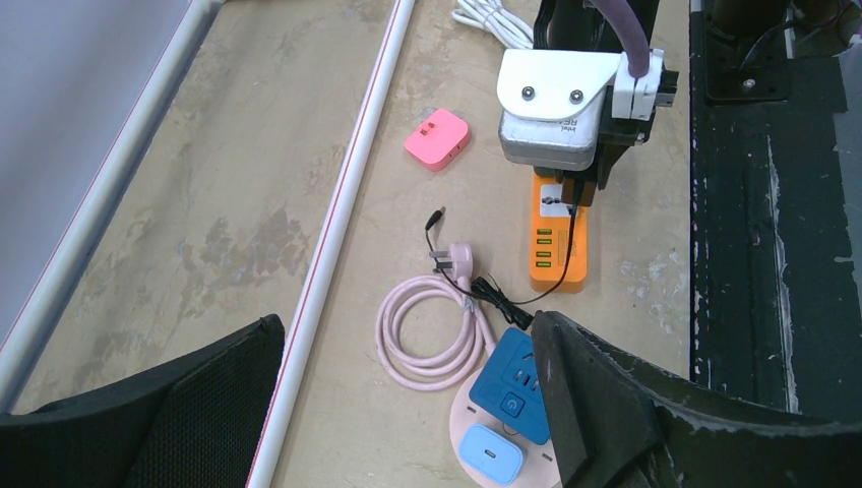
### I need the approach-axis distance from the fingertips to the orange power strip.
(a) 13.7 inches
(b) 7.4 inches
b

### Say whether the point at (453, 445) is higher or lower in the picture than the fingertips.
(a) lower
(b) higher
a

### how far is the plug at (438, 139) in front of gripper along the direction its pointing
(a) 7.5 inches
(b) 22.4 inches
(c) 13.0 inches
c

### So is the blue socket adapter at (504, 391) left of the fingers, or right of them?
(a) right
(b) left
a

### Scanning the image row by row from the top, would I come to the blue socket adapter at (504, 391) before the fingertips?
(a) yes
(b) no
b

